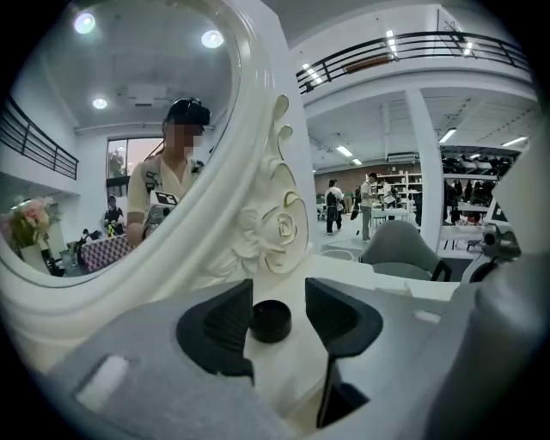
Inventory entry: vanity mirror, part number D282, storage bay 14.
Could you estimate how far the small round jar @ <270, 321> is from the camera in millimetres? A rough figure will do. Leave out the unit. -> 118
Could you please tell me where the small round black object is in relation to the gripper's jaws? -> Between the two jaws
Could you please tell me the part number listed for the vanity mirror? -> D282
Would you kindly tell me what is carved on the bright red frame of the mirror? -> A rose, but the frame is white
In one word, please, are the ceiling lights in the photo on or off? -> On
